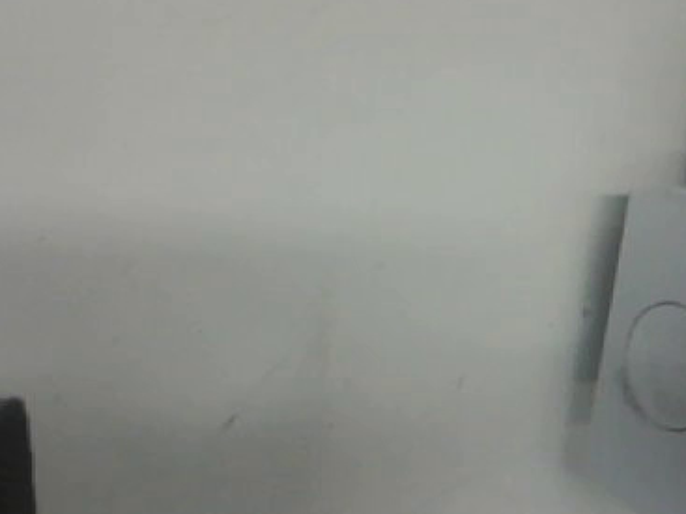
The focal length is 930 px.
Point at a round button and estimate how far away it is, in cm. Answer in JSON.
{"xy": [673, 371], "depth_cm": 26.6}
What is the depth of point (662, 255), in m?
0.274
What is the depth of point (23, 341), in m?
0.231
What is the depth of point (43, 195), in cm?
22.6
